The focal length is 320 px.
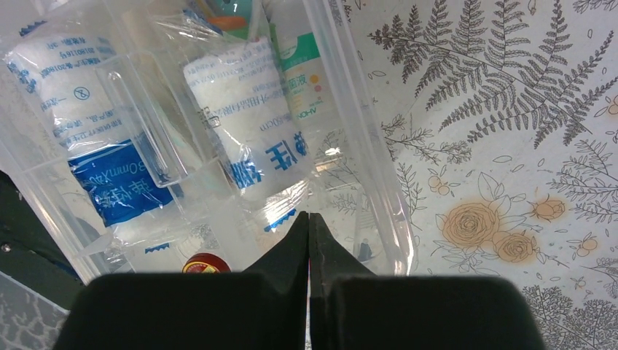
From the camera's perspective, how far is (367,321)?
0.030 metres

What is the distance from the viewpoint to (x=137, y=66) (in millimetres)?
120

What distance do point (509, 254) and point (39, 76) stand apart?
1.016ft

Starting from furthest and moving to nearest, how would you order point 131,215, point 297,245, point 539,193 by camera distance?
point 539,193, point 131,215, point 297,245

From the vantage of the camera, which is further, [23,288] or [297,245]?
[23,288]

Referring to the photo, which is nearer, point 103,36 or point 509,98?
point 103,36

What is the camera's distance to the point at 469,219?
0.248 metres

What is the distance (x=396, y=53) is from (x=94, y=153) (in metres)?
0.185

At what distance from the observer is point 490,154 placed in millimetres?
228

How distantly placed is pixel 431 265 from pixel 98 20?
27.3cm

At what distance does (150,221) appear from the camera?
130mm

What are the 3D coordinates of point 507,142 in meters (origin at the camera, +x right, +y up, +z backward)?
(0.139, 0.026, -0.222)

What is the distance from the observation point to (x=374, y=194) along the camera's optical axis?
252 mm

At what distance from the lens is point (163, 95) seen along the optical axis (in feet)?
0.414

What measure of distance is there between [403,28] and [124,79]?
170 millimetres

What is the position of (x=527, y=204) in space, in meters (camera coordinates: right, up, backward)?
(0.163, -0.020, -0.237)

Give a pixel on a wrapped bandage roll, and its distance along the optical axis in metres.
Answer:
(248, 117), 0.103 metres

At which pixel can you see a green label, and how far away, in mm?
[306, 81], 180 mm

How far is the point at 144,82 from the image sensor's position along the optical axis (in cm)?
12.1
